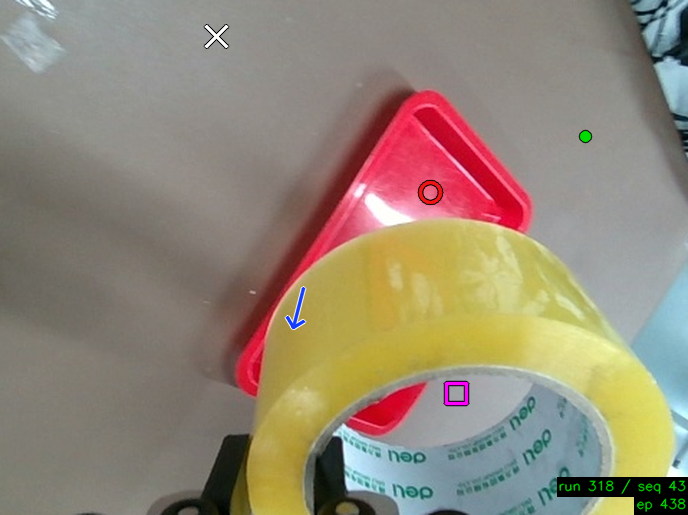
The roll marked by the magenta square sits 792 millimeters from the camera.
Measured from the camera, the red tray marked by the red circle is 615 millimeters away.
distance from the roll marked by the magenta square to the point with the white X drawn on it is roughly 579 millimeters
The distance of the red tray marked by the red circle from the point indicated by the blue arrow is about 490 millimeters.
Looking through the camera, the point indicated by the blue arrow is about 145 millimeters away.
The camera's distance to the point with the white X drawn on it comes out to 419 millimeters.
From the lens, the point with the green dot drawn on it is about 758 millimeters away.
